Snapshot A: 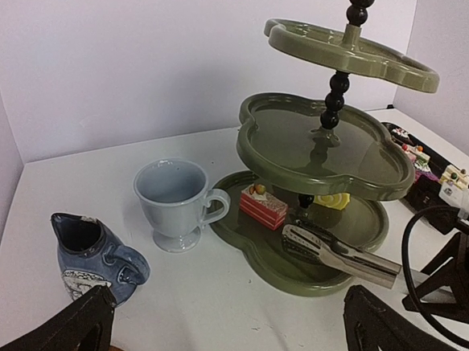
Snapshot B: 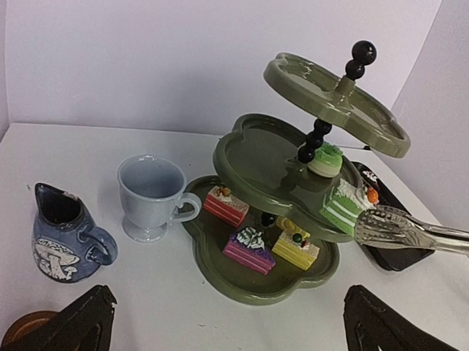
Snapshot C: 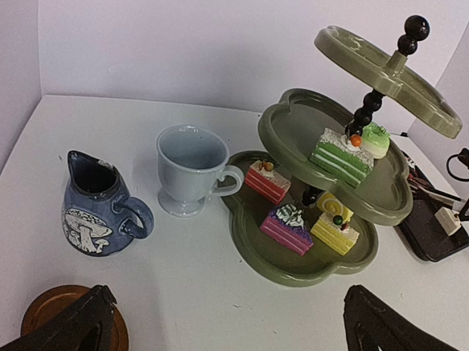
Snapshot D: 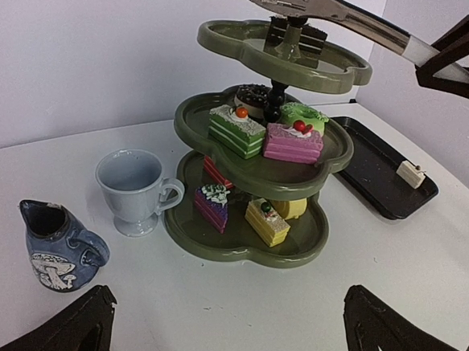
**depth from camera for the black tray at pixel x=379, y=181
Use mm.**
547 millimetres.

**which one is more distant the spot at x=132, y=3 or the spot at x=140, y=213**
The spot at x=132, y=3.

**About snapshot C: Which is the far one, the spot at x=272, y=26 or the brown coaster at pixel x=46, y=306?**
The spot at x=272, y=26.

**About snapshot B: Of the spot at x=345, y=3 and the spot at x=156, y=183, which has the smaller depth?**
The spot at x=156, y=183.

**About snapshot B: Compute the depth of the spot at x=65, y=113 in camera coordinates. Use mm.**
495 millimetres.

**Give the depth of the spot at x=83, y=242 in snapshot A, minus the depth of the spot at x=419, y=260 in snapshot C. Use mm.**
-142 millimetres.

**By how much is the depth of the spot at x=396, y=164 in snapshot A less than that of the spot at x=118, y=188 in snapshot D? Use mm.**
52 millimetres.

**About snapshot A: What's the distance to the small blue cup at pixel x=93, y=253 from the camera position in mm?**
234 millimetres.

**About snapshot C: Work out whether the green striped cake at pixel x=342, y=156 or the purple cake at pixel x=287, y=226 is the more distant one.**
The purple cake.

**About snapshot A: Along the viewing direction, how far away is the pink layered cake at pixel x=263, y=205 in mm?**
369 millimetres.

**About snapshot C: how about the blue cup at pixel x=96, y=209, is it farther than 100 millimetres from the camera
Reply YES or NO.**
YES.

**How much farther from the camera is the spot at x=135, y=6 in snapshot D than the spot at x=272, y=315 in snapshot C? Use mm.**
140 millimetres.

